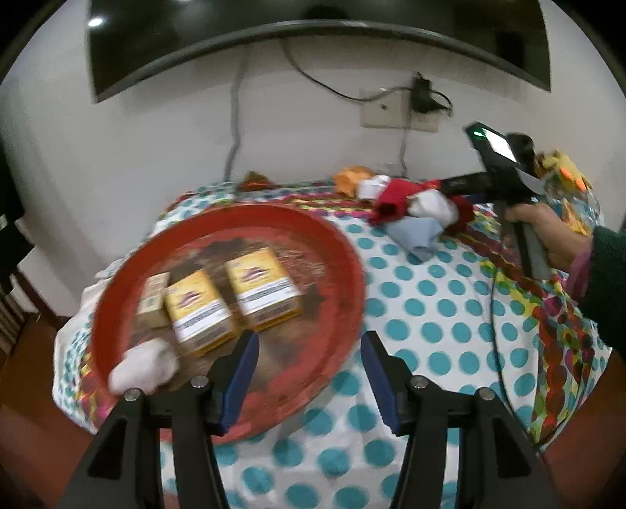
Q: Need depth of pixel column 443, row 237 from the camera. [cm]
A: 31.4
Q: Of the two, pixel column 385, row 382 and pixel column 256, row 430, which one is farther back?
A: pixel column 256, row 430
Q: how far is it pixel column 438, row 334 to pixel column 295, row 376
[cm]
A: 14.1
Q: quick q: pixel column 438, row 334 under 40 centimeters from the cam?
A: Yep.
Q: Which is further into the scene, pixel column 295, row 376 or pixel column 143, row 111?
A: pixel column 143, row 111
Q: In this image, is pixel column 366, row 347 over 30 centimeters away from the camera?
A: Nope.
